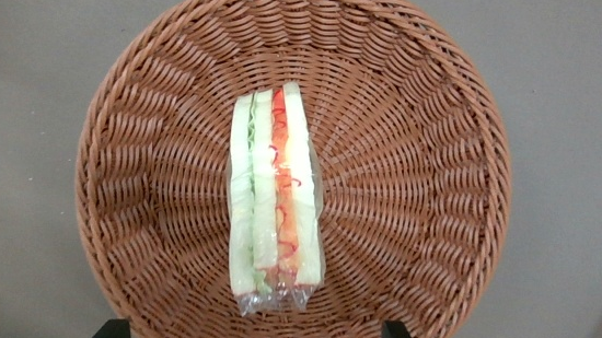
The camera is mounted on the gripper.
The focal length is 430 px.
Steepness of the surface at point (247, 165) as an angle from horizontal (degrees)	43
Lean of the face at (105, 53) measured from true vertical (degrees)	90
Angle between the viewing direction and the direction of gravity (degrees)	4
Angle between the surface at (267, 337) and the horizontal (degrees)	50
